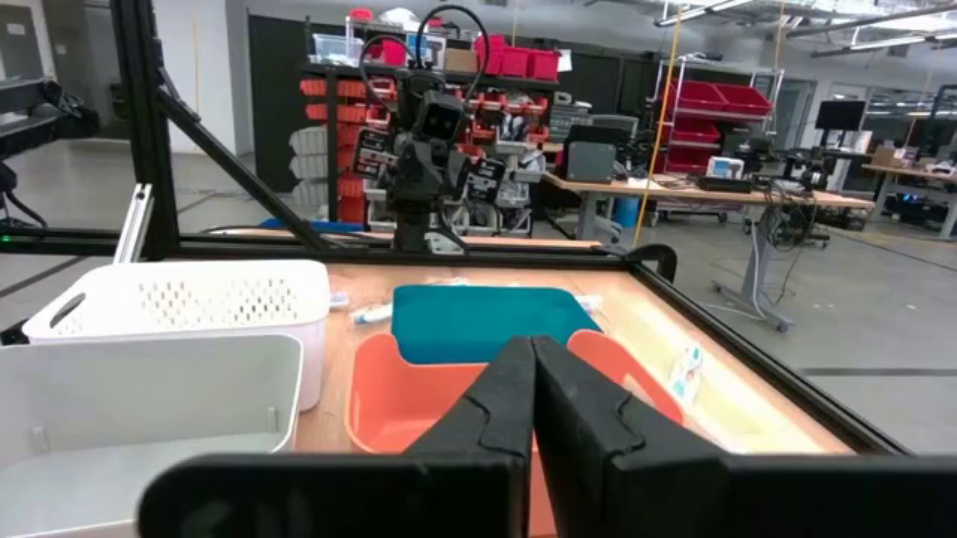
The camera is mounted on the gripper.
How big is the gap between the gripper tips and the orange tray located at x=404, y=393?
The gap from the gripper tips to the orange tray located at x=404, y=393 is around 29.0 centimeters.
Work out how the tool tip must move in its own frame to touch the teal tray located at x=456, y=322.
In the end effector's own frame, reaching the teal tray located at x=456, y=322 takes a move of 3.6 centimeters left, 17.1 centimeters down and 36.2 centimeters forward.
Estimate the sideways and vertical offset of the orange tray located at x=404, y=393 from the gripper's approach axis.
The in-plane displacement from the gripper axis to the orange tray located at x=404, y=393 amounts to 7.0 centimeters left and 16.6 centimeters down.
